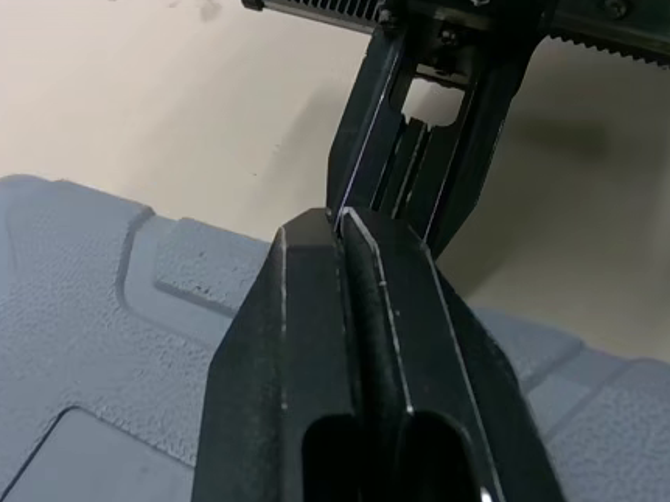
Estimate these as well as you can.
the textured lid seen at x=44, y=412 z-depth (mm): 116
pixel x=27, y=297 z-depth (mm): 136
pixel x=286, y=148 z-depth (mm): 194
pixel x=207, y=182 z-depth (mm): 193
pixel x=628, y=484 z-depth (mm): 100
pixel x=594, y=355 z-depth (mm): 112
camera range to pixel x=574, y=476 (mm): 100
